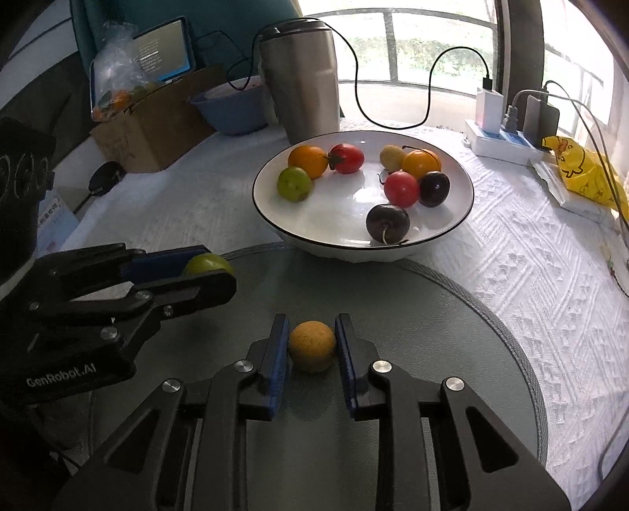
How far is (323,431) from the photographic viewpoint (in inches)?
3.76

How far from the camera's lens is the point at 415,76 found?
1.26 m

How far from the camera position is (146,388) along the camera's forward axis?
0.386ft

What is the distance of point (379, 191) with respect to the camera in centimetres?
19.6

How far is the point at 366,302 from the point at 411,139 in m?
0.18

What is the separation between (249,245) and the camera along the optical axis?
18.9cm

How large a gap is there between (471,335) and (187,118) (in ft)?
1.57

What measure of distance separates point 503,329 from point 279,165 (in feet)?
0.73

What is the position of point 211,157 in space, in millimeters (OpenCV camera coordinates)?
(-150, -150, 321)

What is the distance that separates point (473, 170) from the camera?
0.689 feet

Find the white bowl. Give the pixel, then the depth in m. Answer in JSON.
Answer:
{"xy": [464, 204], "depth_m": 0.141}

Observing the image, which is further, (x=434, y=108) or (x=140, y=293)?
(x=434, y=108)

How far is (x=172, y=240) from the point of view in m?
0.21

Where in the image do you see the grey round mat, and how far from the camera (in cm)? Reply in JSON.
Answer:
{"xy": [452, 315], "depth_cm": 12.2}

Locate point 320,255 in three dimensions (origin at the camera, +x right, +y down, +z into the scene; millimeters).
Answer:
(6, -1, 144)

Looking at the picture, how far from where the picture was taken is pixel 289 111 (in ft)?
0.84

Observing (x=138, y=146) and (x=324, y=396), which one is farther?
(x=138, y=146)

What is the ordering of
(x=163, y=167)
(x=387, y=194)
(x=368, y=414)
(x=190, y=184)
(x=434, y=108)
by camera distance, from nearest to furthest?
1. (x=368, y=414)
2. (x=387, y=194)
3. (x=190, y=184)
4. (x=163, y=167)
5. (x=434, y=108)

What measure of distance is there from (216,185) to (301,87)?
15.1cm
